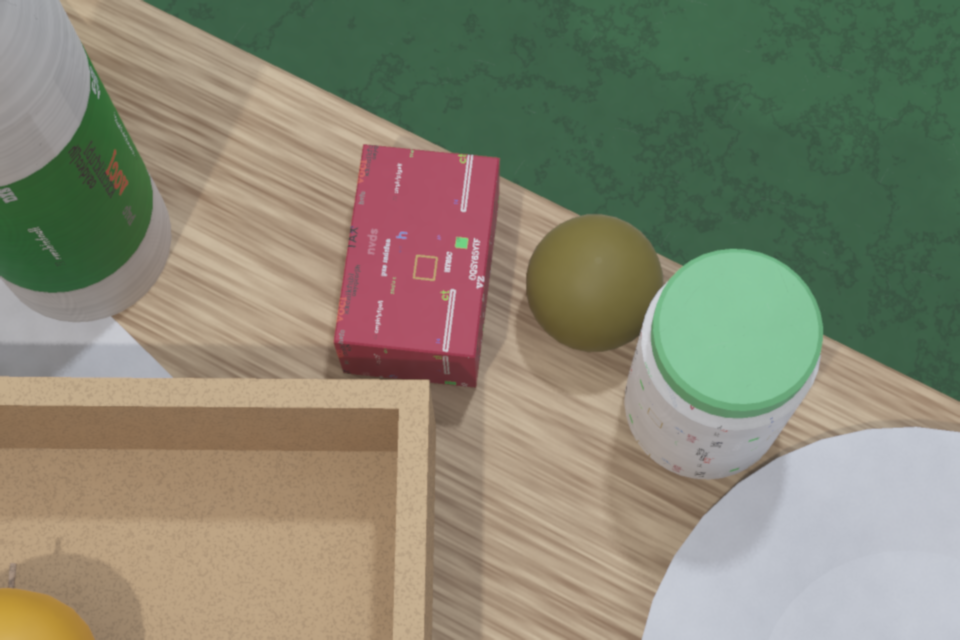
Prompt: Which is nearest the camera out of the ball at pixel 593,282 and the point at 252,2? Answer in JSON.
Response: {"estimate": "ball at pixel 593,282"}

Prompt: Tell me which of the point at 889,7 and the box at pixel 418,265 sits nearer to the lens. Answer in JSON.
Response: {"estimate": "box at pixel 418,265"}

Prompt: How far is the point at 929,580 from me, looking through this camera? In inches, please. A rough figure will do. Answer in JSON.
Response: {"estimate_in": 26}

